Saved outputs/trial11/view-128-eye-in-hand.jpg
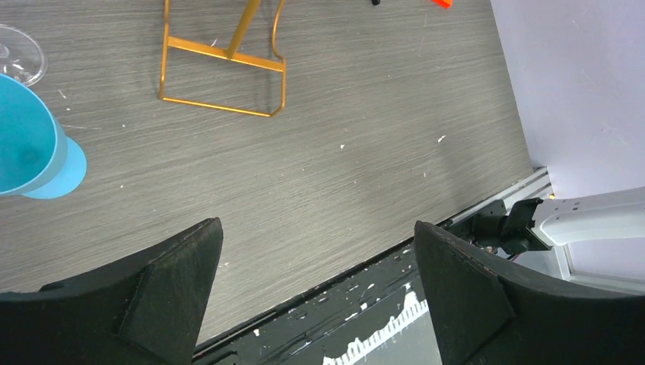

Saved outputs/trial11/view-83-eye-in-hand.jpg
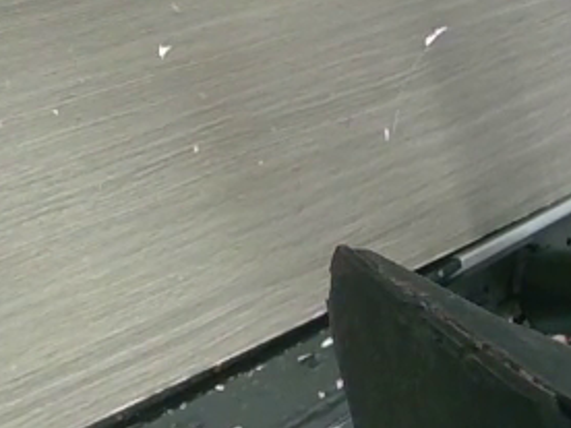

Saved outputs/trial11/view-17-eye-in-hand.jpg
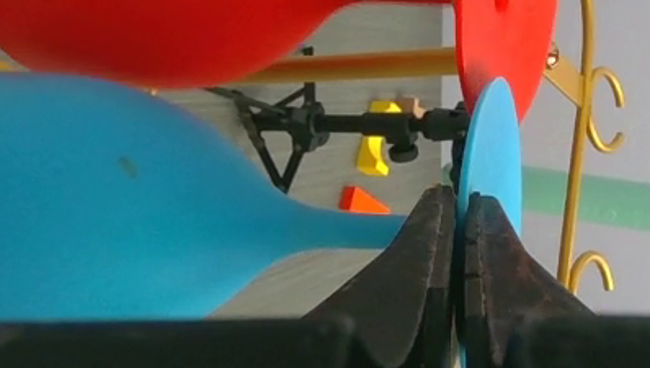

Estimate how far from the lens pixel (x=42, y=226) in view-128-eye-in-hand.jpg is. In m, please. Depth: 0.348 m.
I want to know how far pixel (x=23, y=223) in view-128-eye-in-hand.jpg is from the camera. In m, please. I'd estimate 0.341 m.
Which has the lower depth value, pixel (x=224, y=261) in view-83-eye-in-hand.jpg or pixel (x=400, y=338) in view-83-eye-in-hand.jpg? Pretty sure it's pixel (x=400, y=338) in view-83-eye-in-hand.jpg.
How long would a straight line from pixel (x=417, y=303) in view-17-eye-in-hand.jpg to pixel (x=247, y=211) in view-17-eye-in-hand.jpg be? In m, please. ~0.096 m
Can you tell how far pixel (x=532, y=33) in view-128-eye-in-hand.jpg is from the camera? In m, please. Around 0.729 m.
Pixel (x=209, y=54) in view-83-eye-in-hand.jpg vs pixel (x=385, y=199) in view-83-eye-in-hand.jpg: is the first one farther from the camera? no
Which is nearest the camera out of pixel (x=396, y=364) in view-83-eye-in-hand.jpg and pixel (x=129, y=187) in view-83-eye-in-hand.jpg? Pixel (x=396, y=364) in view-83-eye-in-hand.jpg is closer.
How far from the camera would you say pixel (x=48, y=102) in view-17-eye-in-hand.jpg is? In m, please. Depth: 0.178 m.
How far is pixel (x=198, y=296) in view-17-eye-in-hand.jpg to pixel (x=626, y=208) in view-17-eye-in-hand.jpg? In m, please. Looks like 0.367 m.
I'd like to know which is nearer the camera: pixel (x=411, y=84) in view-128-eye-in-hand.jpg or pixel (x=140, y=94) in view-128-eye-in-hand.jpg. Pixel (x=140, y=94) in view-128-eye-in-hand.jpg is nearer.
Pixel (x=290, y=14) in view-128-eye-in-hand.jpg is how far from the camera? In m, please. About 0.511 m.
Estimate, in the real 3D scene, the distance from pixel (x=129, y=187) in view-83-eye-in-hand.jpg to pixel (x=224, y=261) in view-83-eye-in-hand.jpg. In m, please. Straight line: 0.080 m.
